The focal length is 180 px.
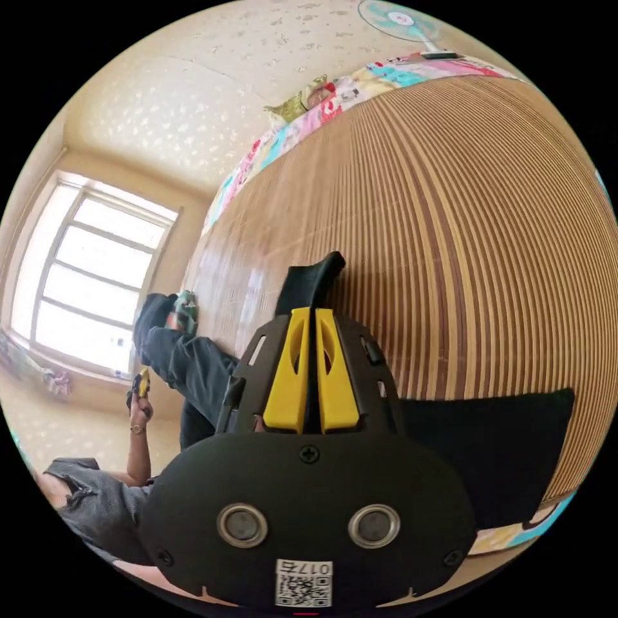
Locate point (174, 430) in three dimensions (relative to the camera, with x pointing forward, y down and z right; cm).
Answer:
(113.3, 102.0, -119.3)

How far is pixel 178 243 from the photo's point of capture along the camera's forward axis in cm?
133.2

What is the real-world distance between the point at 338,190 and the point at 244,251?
27.4cm

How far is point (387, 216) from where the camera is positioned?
17.0 cm

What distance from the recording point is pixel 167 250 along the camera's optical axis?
1.27 m

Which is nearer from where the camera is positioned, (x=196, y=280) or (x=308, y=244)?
(x=308, y=244)

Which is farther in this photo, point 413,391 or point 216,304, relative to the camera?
point 216,304

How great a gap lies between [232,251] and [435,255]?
1.650 feet

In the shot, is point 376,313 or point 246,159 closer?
point 376,313

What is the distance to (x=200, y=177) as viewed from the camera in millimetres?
1163

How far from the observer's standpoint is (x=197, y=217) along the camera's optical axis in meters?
1.40

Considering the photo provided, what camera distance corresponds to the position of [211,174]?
1.15m

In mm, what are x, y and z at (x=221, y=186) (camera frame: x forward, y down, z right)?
(1196, -1090, -746)

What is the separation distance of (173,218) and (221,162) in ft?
2.35

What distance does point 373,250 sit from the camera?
17.3cm

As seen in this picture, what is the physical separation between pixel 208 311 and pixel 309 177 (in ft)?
1.49

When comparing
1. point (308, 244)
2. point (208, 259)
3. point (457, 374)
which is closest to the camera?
point (457, 374)

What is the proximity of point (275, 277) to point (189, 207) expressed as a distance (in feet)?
5.92

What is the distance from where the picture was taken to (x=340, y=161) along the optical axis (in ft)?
0.81

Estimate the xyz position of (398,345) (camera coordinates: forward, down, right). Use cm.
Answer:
(13.7, 2.5, 7.3)

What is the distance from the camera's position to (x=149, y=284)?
118.6cm

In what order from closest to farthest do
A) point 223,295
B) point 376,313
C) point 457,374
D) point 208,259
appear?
1. point 457,374
2. point 376,313
3. point 223,295
4. point 208,259

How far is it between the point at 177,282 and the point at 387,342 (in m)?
1.76
